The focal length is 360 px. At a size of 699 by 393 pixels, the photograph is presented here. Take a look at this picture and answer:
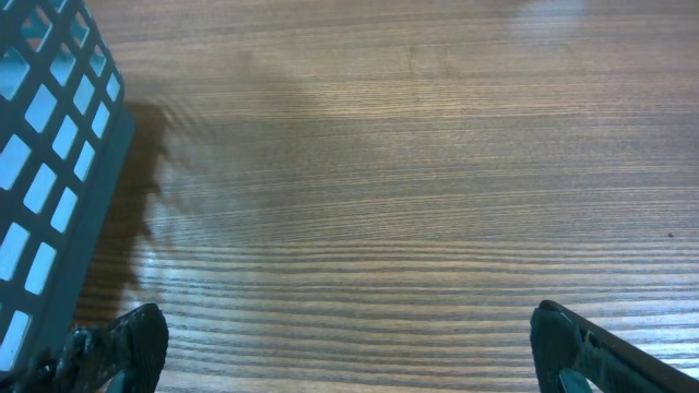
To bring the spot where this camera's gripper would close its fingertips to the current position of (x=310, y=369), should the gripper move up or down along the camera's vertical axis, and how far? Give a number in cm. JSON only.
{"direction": "down", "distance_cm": 7.0}

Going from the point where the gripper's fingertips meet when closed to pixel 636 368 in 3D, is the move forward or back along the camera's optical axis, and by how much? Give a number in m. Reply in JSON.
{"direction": "back", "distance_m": 0.032}

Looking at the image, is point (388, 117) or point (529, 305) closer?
point (529, 305)

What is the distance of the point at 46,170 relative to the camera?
7.51 inches

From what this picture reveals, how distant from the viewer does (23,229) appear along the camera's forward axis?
0.575ft

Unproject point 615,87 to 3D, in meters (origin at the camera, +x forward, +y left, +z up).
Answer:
(0.338, -0.255, 0.105)

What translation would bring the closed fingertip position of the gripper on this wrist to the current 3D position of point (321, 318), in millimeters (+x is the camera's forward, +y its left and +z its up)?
(131, 18, -44)

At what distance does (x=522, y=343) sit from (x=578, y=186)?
5.42 inches

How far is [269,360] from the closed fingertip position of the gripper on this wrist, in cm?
14.3

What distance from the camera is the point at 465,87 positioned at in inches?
13.33

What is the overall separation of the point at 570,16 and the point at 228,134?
400 mm

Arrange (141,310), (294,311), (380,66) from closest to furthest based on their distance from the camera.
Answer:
(141,310)
(294,311)
(380,66)

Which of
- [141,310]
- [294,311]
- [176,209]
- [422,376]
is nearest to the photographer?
[141,310]

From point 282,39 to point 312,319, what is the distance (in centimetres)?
29.7

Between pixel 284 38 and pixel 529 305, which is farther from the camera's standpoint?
pixel 284 38

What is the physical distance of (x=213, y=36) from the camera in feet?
1.265

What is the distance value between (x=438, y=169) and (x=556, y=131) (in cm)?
11.7

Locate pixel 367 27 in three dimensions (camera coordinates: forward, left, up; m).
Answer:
(0.392, -0.019, 0.188)

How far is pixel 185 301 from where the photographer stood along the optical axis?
0.763 feet

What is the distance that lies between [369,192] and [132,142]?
212mm

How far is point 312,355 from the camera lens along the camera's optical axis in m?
0.215

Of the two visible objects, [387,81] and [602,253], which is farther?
[387,81]

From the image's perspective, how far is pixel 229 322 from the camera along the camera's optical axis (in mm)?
225

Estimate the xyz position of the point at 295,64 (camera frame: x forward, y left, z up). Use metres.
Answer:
(0.359, 0.056, 0.134)

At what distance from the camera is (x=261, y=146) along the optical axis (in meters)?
0.302

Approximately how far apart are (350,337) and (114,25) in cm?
43.0

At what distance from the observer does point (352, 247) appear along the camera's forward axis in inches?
9.93
